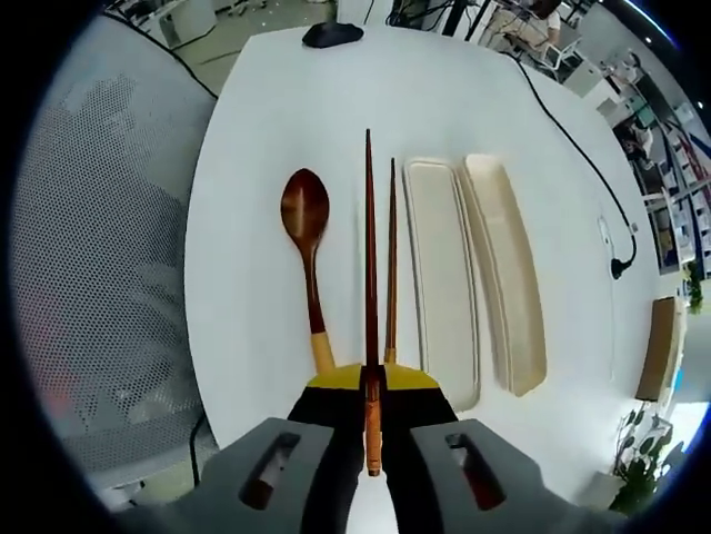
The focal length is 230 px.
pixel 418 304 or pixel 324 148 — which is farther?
pixel 324 148

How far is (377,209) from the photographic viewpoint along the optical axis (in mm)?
201

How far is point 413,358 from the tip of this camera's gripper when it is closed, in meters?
0.063

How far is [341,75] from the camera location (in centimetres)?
23.8

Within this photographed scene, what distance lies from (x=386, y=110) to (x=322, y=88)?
0.085 meters

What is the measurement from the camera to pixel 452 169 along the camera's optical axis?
0.220 meters

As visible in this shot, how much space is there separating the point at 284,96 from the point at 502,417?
0.437 meters

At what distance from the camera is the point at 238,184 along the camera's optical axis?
0.190m

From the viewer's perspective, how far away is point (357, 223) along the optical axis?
0.643 feet

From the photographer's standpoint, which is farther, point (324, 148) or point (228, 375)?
point (324, 148)

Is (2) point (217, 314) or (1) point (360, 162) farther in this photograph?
(1) point (360, 162)

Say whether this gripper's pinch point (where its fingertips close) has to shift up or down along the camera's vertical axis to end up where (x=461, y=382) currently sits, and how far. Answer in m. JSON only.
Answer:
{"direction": "down", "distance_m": 0.055}

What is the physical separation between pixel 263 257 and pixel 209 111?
0.264m

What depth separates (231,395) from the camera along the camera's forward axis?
0.151 meters

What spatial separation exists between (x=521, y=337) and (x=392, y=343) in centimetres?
13.3

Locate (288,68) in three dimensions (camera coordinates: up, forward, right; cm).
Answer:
(26.6, 23.3, -11.2)

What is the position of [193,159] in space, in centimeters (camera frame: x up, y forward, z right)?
(12.8, 22.1, -22.4)

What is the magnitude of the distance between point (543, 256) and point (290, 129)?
314mm

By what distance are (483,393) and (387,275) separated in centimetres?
14.9

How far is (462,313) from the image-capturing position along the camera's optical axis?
0.190 metres

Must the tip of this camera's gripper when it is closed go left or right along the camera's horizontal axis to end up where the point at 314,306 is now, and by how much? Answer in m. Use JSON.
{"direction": "left", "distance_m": 0.051}

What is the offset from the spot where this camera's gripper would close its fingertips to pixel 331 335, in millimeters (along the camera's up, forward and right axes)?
(-4, 47, -40)

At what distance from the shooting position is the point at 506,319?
0.177 m

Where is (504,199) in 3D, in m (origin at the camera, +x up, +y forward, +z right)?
(0.062, 0.210, 0.142)

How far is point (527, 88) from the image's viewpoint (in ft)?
1.010
